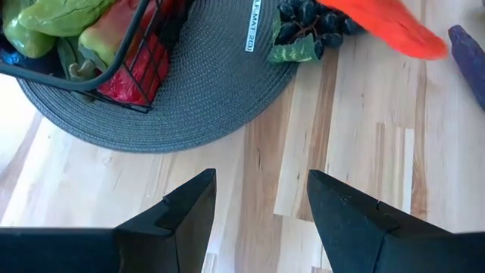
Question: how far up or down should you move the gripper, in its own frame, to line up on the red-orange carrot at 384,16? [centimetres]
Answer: 7.3 cm up

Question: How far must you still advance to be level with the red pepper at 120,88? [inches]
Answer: 5.2 in

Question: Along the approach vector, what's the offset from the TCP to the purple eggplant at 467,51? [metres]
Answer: 0.171 m

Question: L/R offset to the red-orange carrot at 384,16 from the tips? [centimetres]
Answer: 6.6 cm to the right

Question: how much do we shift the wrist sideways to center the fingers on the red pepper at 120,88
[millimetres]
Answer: 125 mm to the left

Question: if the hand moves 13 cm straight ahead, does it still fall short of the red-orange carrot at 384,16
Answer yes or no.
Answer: no

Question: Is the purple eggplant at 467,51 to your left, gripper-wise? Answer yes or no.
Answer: no

